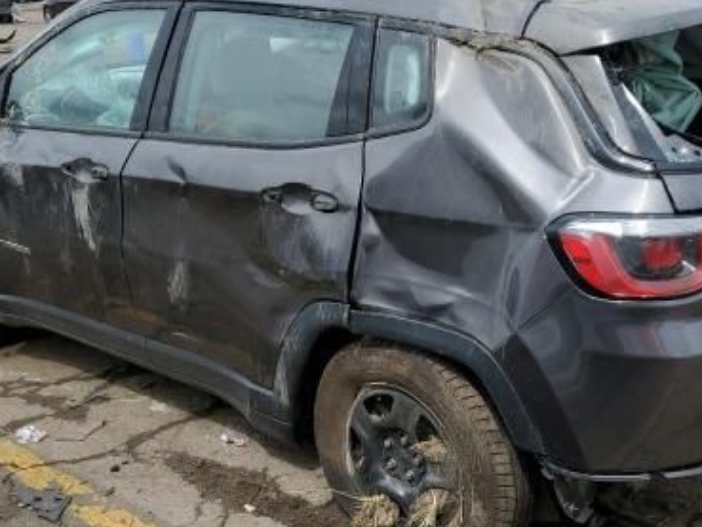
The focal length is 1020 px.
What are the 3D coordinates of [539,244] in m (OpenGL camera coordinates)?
(0.47, 0.05, -2.52)

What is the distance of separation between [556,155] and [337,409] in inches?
42.9

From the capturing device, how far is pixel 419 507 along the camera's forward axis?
3.05 m

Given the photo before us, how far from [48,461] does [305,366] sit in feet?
4.32

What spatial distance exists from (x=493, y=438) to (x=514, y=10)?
116 centimetres

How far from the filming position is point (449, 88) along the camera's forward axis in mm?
2757

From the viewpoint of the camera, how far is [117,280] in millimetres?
3725

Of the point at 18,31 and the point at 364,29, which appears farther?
the point at 18,31

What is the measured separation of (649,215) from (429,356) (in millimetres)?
737

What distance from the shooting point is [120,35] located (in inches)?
149

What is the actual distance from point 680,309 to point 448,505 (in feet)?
3.10

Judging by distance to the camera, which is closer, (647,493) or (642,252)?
(642,252)

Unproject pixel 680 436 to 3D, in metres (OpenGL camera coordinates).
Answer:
(0.84, -0.44, -2.57)

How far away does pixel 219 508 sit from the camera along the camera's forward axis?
3489 mm

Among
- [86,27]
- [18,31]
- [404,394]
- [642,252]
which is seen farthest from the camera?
[18,31]

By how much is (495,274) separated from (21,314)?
2.51 metres

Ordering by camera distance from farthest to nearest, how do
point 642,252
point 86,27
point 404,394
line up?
point 86,27, point 404,394, point 642,252

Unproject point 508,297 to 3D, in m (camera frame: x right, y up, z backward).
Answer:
(0.40, -0.09, -2.59)

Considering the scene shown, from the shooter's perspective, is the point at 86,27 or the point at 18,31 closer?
the point at 86,27

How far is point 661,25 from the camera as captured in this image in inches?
108

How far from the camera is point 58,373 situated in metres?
4.68

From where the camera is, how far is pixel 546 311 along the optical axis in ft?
8.30

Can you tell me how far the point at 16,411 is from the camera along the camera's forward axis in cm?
431
